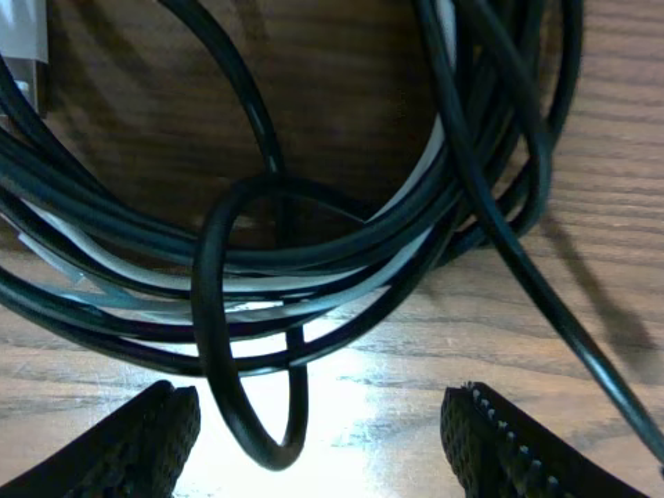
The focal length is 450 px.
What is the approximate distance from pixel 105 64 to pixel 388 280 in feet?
0.263

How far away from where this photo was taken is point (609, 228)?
0.410ft

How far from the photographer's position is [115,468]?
6.8cm

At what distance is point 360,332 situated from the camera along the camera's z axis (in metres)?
0.108

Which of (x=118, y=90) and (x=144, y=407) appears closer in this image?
(x=144, y=407)

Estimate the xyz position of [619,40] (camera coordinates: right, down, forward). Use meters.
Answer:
(0.070, -0.051, 0.110)

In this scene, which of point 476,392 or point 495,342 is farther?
point 495,342

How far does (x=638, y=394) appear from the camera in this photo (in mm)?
143

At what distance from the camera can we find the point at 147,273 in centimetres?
10.0

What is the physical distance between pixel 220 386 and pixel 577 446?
0.436 feet

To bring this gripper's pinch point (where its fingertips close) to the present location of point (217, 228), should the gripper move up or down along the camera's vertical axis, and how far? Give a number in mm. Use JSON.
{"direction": "up", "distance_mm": 37}

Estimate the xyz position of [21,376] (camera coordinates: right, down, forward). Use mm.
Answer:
(-84, 35, 118)

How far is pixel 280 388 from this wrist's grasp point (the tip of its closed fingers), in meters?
0.036

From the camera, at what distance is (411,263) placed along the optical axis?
0.104 m

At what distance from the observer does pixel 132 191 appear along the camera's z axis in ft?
0.353

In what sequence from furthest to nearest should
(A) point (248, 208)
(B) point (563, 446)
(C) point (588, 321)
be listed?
(C) point (588, 321) → (A) point (248, 208) → (B) point (563, 446)

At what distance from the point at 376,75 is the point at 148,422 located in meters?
0.088

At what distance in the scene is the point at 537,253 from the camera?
12.5cm

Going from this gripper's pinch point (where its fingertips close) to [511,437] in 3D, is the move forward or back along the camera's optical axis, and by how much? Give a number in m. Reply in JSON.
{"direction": "back", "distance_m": 0.021}

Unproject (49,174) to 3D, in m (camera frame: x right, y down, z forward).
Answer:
(-0.048, -0.013, 0.075)

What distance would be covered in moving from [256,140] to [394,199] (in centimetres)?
3.6

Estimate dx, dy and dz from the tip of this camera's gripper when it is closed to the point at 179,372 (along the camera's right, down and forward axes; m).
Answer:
(-0.033, -0.005, 0.010)

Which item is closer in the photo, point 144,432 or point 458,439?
point 144,432

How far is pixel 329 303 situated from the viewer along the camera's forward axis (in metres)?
0.104

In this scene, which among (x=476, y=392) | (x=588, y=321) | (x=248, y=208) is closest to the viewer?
(x=476, y=392)

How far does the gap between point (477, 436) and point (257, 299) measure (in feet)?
0.177

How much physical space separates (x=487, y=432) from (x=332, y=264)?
0.043 metres
